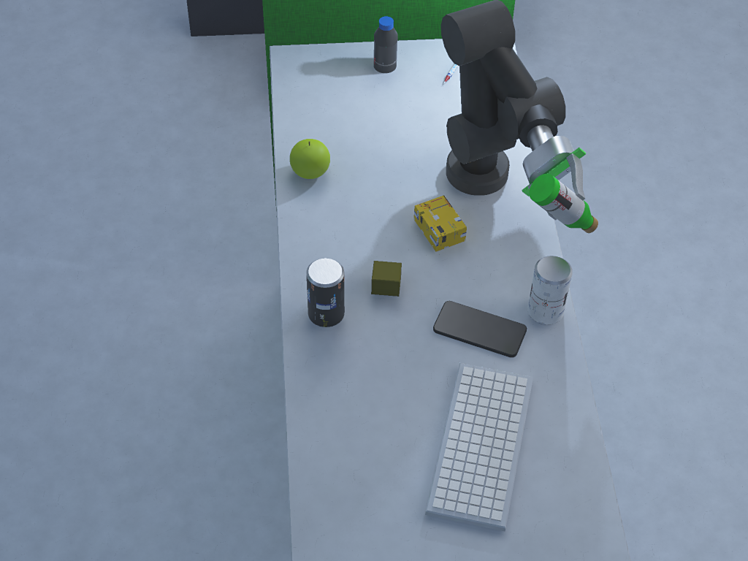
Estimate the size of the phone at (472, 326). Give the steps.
Actual span ≈ 15.7 cm
Endpoints: (438, 315), (521, 342)
Span in pixels = √((521 − 438)² + (342 − 315)²) = 87 px
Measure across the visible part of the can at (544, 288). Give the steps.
Actual span ≈ 6.5 cm
Endpoints: (531, 286), (568, 293)
Span in pixels = √((568 − 531)² + (293 − 286)²) = 38 px
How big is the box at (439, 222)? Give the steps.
Actual span ≈ 10.1 cm
Endpoints: (425, 201), (454, 244)
Span in pixels = √((454 − 425)² + (244 − 201)²) = 52 px
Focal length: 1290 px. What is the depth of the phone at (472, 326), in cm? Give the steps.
Depth = focal length × actual span / span in pixels = 1290 × 15.7 / 87 = 232.8 cm
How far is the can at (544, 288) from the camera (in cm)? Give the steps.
Depth = focal length × actual span / span in pixels = 1290 × 6.5 / 38 = 220.7 cm
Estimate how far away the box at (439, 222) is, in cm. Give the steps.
Depth = focal length × actual span / span in pixels = 1290 × 10.1 / 52 = 250.6 cm
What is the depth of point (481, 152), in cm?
243.3
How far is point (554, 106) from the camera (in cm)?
237.6
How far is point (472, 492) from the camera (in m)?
2.081
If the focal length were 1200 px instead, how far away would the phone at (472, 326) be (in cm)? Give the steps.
Depth = focal length × actual span / span in pixels = 1200 × 15.7 / 87 = 216.6 cm
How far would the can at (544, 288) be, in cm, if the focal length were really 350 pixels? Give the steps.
Depth = focal length × actual span / span in pixels = 350 × 6.5 / 38 = 59.9 cm
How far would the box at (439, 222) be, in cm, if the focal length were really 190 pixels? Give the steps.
Depth = focal length × actual span / span in pixels = 190 × 10.1 / 52 = 36.9 cm
